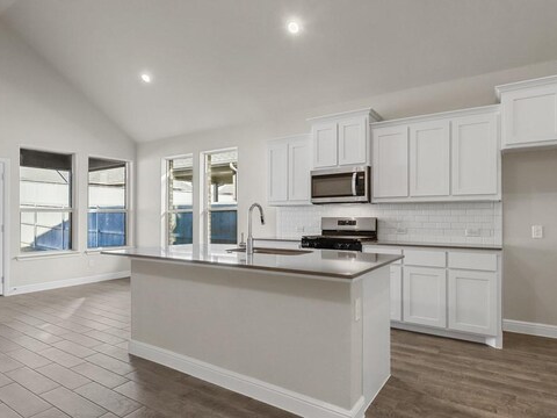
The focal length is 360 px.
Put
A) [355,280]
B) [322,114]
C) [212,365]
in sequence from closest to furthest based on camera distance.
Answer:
[355,280] < [212,365] < [322,114]

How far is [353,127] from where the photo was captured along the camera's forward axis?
434 cm

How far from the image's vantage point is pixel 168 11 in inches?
169

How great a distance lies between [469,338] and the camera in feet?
11.4

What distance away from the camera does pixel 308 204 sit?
16.4ft

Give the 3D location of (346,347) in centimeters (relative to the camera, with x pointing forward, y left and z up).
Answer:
(206, -39, -80)

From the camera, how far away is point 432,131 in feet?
12.8

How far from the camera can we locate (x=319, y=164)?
15.1 feet

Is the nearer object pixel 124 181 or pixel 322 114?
pixel 322 114

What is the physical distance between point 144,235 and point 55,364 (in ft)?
14.8

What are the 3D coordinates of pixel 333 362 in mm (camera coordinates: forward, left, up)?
(2103, -327, -908)

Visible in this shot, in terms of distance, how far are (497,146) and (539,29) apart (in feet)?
3.68

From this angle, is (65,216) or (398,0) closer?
(398,0)

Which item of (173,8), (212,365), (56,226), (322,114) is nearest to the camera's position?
(212,365)

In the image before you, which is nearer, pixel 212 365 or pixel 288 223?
pixel 212 365

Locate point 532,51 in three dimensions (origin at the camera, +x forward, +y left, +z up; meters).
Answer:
(3.53, -2.54, 1.58)

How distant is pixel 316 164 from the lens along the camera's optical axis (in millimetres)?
4632

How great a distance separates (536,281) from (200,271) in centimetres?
340

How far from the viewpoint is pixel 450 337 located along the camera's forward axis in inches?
141

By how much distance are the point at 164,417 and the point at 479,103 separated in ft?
13.8

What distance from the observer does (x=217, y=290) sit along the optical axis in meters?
2.65

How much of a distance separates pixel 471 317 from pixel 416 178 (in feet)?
5.08

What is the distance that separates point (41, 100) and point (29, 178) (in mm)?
1304
